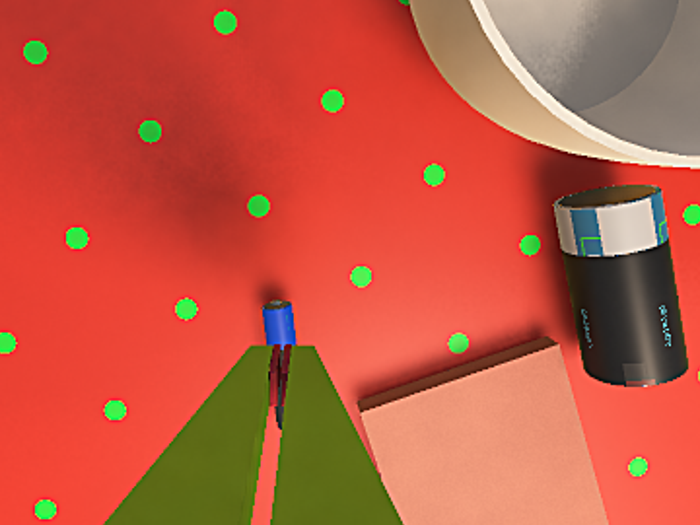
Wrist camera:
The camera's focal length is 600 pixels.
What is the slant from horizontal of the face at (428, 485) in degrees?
0°
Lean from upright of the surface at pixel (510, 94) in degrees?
1°
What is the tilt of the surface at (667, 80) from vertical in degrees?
19°
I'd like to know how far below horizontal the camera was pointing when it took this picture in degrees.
76°
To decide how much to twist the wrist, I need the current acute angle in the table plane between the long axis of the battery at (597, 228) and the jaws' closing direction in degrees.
77°
